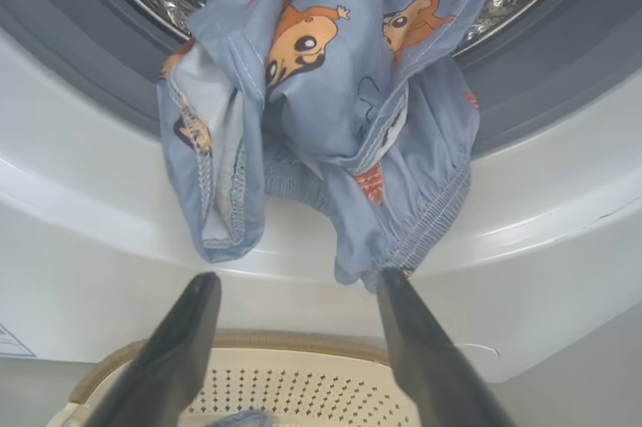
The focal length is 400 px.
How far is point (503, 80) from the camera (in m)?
0.203
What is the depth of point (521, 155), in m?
0.211
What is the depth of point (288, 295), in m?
0.285
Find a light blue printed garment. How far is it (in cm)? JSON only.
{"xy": [318, 109], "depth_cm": 14.3}
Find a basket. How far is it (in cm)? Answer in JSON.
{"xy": [311, 379], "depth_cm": 36.2}
